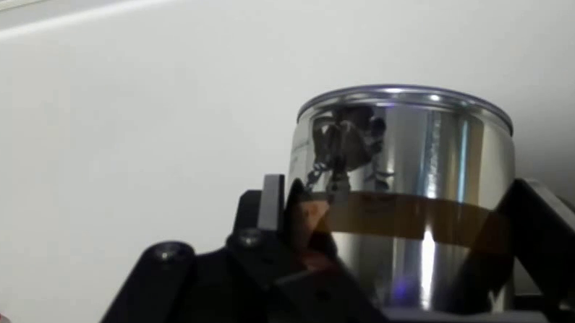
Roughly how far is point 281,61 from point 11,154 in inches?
8.42

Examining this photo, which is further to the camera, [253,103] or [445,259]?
[253,103]

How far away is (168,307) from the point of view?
10.1 cm

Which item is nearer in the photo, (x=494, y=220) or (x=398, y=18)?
(x=494, y=220)

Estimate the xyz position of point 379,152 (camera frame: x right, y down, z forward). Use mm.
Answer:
(27, -3, 145)

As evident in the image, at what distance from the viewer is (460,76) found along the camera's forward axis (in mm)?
258

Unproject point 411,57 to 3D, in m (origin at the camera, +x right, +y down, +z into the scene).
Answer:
(0.064, -0.053, 0.253)

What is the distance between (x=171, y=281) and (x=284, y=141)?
20.1 cm

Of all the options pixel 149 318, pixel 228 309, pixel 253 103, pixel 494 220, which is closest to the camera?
pixel 149 318

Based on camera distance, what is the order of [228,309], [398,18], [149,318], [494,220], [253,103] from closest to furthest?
[149,318] → [228,309] → [494,220] → [398,18] → [253,103]

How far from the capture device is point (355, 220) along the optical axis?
14.0 centimetres

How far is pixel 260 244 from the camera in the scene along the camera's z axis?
12.2cm

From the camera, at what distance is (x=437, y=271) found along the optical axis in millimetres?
134

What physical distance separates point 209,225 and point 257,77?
0.145 meters

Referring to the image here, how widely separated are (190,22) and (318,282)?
0.627 feet

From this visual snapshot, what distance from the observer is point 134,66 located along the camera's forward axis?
28.0cm

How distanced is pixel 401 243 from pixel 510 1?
0.151 meters

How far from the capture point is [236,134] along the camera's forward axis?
306 mm

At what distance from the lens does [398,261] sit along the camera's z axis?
0.134 m

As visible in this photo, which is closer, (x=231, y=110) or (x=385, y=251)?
(x=385, y=251)

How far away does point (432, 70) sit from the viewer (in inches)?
10.14

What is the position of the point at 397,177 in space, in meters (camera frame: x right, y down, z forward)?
(0.031, 0.004, 0.141)

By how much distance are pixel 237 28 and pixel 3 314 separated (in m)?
0.466
